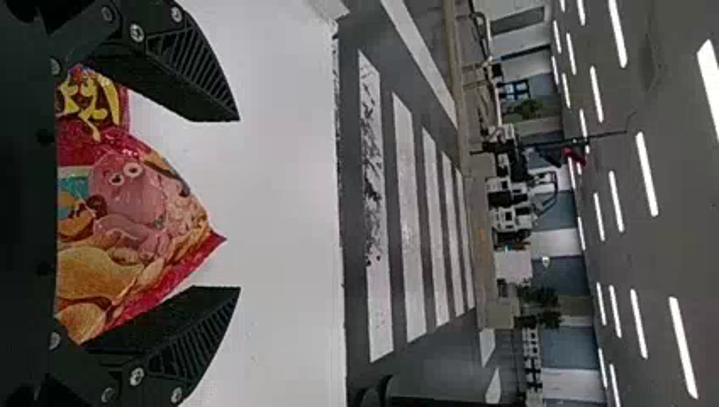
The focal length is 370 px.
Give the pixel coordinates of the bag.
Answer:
[128, 204]

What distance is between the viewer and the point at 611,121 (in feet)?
23.237

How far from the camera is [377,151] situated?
292.9 centimetres

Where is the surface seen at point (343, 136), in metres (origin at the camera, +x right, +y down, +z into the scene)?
(-0.143, -0.427, 2.407)

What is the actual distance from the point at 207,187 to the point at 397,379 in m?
2.650

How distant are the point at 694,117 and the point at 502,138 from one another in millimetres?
5131

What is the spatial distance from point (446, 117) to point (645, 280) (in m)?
4.439

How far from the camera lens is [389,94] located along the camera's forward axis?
337.5cm

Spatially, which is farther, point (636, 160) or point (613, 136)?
point (613, 136)

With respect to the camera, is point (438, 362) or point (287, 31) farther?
point (438, 362)

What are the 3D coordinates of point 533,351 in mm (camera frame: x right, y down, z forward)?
(6191, 5535, 13490)

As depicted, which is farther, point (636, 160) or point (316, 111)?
point (636, 160)

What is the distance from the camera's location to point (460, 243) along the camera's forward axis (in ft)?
18.151

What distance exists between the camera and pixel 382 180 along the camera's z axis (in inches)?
115.33

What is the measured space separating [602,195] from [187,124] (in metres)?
10.386

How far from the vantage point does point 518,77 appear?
1516.2cm

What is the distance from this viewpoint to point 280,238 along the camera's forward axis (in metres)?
0.492

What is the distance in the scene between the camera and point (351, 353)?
2.148 m
